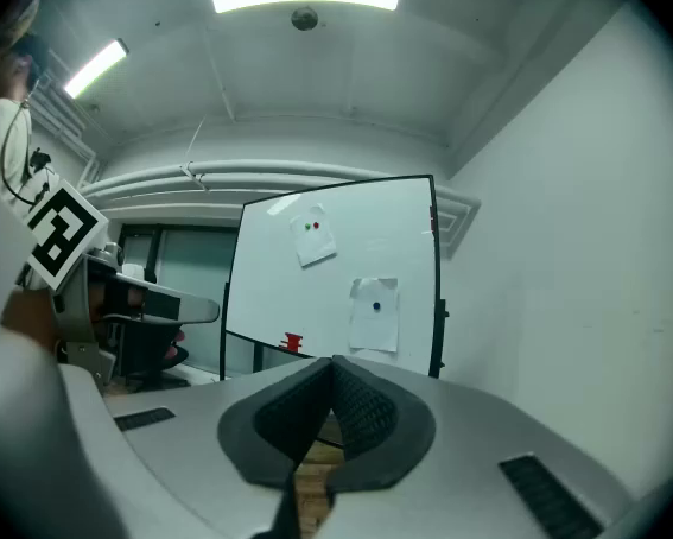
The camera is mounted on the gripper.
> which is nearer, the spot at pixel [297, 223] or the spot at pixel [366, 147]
The nearer one is the spot at pixel [297, 223].
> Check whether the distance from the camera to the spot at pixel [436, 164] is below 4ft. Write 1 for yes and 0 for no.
0
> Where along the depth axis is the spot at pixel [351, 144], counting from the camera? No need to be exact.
It's 6ft away.
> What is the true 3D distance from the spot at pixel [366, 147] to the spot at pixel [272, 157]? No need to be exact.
Straight line: 4ft.
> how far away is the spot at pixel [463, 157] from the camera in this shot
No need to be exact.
I'd say 5ft.
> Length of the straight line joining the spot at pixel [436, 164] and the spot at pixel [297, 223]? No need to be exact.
My estimate is 7ft.
